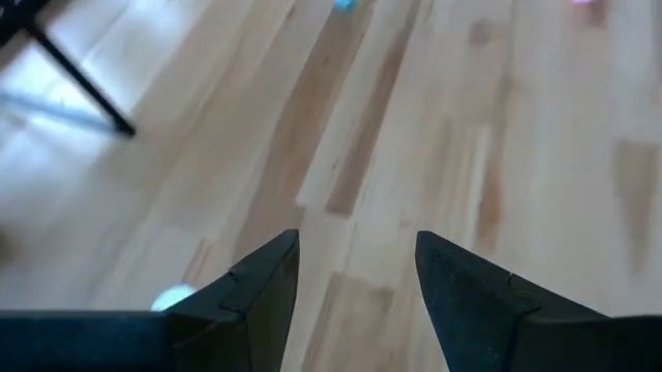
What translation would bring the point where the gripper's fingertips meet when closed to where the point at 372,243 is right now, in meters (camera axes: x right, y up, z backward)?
(0.019, -0.020, -0.134)

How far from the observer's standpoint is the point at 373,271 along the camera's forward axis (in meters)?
0.235

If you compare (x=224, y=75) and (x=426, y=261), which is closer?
(x=426, y=261)

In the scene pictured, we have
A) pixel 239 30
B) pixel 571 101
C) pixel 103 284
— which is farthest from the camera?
pixel 239 30

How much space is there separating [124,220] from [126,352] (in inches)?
10.45

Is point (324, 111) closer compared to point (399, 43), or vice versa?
point (324, 111)

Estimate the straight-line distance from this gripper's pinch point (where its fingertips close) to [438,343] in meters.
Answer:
0.143

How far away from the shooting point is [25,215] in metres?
0.265

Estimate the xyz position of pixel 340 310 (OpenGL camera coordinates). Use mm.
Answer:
(5, -82, -224)

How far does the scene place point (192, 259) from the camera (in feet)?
0.800

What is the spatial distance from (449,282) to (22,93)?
42.3 centimetres

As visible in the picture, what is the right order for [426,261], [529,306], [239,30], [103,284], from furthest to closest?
[239,30] > [103,284] > [426,261] > [529,306]

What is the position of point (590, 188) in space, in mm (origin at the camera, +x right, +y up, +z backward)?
(196, 0, -253)

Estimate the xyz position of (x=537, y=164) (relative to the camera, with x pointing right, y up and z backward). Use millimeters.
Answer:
(162, 19, -264)

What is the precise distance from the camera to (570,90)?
293mm

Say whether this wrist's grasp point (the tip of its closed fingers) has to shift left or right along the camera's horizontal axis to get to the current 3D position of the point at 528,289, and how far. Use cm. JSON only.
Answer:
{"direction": "right", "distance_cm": 3.0}

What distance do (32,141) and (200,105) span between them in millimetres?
151

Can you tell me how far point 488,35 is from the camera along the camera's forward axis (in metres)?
0.326

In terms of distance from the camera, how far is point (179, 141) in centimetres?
28.9

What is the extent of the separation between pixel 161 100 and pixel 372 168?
20.6 cm

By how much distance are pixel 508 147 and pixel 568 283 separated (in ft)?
0.361

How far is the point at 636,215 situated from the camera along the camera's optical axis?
0.242 m

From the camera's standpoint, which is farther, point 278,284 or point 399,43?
point 399,43

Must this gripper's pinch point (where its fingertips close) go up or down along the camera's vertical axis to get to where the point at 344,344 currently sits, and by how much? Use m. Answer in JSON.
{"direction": "down", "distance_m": 0.081}

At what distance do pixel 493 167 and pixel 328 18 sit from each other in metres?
0.224

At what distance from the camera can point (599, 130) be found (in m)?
0.274

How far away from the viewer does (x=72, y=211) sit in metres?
0.265
